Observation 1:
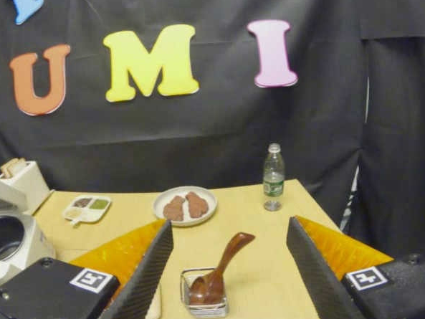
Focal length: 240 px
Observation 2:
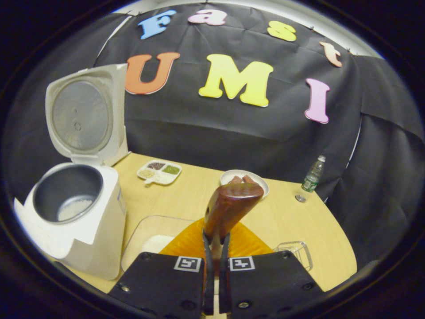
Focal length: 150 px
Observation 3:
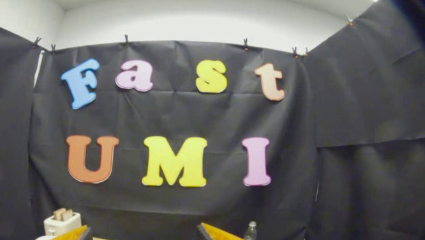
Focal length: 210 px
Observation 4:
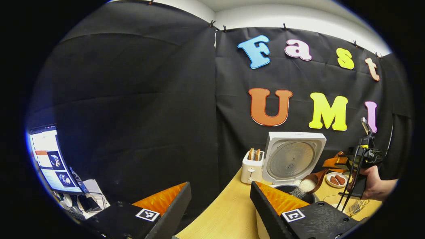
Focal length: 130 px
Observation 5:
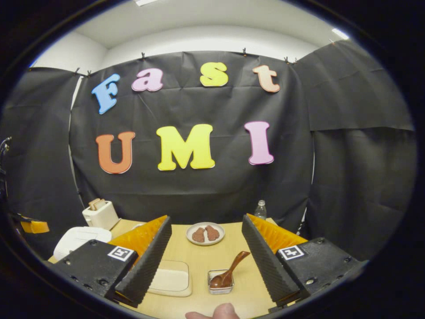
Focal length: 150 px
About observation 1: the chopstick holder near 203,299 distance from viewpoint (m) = 0.314
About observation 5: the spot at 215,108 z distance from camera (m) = 0.886
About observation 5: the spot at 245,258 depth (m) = 0.445
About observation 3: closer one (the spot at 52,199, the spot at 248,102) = spot at 52,199
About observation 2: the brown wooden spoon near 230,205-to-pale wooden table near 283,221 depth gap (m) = 0.296
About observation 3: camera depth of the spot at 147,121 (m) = 1.137
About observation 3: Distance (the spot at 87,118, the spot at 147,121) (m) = 0.358
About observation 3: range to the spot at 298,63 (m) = 1.522
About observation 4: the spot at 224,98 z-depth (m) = 0.932
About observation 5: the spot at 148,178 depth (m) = 0.816
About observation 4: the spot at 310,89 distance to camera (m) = 0.687
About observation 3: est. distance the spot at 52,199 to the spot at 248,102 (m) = 1.374
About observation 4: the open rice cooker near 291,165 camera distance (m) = 0.373
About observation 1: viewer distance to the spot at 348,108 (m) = 0.858
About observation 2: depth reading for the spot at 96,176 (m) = 0.225
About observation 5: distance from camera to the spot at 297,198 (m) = 0.893
